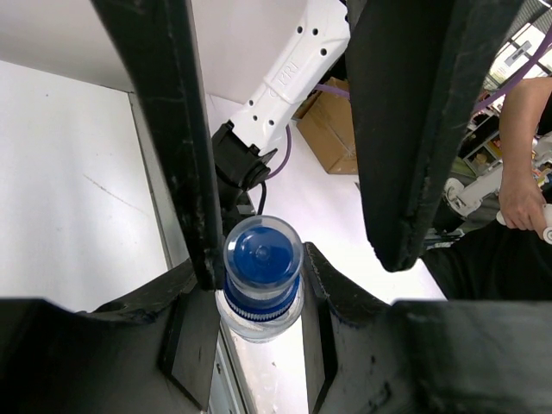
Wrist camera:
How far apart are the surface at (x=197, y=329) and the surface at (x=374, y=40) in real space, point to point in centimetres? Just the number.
8.3
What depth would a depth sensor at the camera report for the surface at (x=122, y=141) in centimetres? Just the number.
53.0
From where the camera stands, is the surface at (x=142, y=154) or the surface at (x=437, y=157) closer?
surface at (x=437, y=157)
